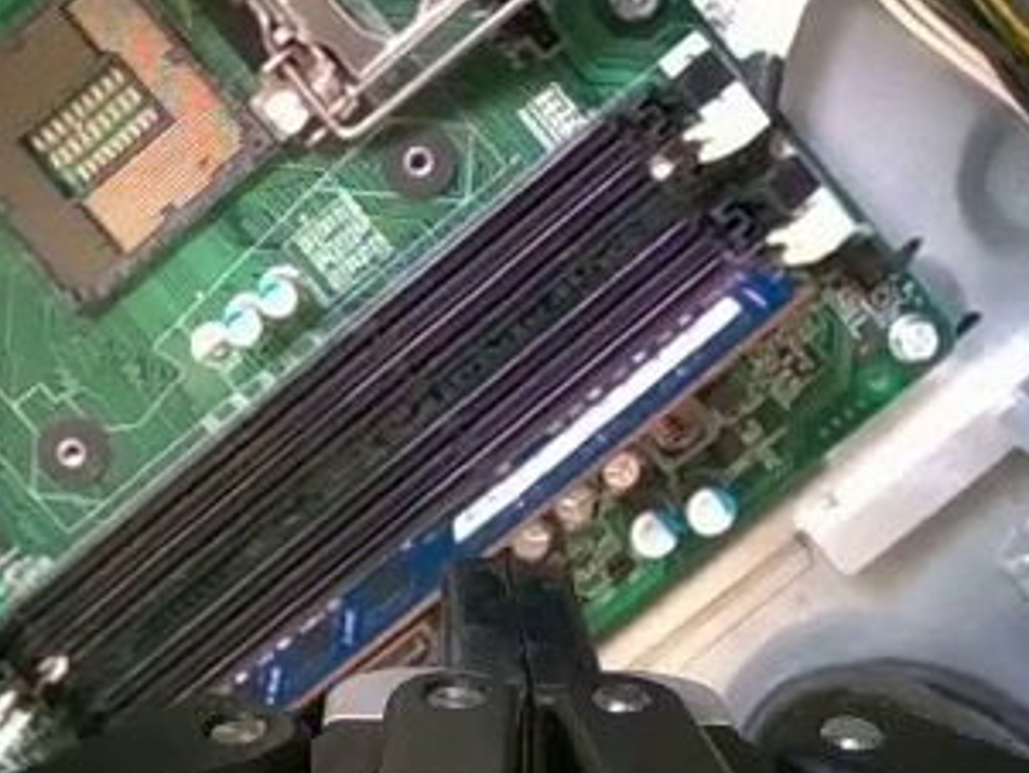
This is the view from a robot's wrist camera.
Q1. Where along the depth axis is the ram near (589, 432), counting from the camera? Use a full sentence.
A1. The camera sees the ram near (589, 432) at a depth of 0.195 m.

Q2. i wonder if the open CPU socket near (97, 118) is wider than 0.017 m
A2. yep

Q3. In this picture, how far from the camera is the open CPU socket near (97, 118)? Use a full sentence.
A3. Relative to the camera, the open CPU socket near (97, 118) sits at a depth of 0.217 m.

